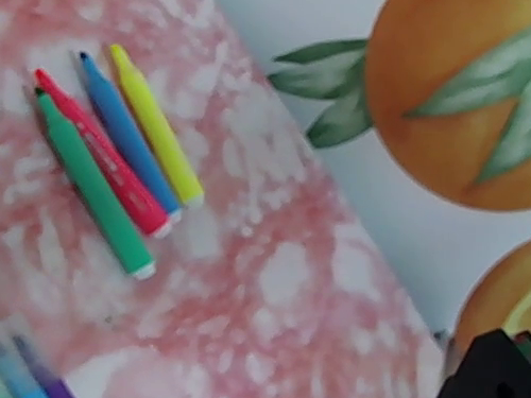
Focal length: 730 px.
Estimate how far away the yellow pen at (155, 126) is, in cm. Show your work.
True size ≈ 12.1 cm
Opposite edges: (112, 45), (196, 204)
Size in the image = √((196 - 112)² + (204 - 45)²) = 180 px
Distance from the camera = focal length × true size / size in the image = 730 × 12.1 / 180 = 49.1 cm
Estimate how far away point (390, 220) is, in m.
0.724
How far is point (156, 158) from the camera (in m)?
0.457
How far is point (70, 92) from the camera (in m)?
0.429
